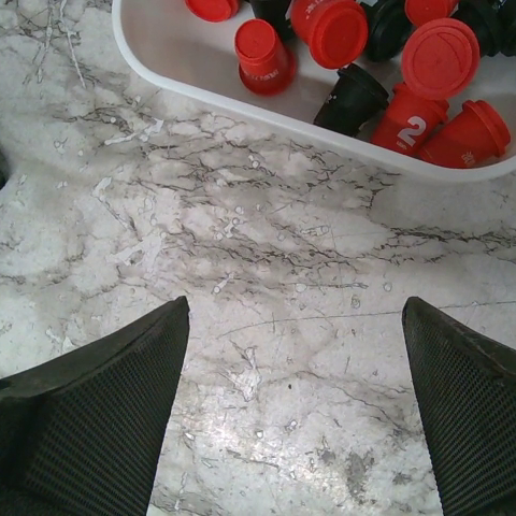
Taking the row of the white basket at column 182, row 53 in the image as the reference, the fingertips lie below it.
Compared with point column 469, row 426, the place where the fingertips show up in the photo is higher.
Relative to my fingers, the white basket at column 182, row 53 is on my left.
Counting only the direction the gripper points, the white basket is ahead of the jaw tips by 8 inches.
